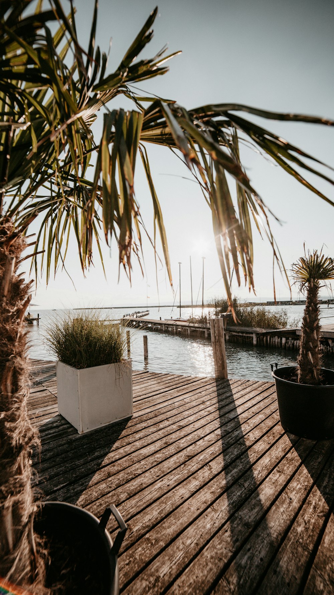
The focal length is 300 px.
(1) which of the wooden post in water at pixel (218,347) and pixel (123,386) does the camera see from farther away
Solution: The wooden post in water at pixel (218,347).
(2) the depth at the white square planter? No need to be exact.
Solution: 8ft or so.
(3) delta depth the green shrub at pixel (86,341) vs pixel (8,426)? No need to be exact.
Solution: The gap is 5ft.
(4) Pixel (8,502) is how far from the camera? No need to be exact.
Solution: Close to 4ft.
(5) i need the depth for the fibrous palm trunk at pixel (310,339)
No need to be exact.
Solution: Somewhere near 8ft.
